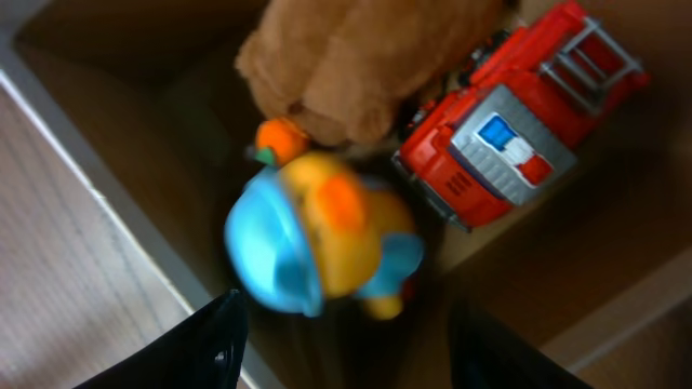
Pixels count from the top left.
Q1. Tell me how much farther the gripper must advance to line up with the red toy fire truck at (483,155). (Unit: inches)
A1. 1.8 in

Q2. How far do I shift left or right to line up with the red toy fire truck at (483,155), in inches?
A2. right by 1.9 in

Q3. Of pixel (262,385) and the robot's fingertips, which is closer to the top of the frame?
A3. the robot's fingertips

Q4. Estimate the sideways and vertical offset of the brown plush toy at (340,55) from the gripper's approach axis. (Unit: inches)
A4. left by 0.1 in and up by 2.5 in

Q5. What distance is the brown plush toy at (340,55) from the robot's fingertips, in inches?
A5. 3.6 in

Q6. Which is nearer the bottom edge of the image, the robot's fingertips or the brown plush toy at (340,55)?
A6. the robot's fingertips

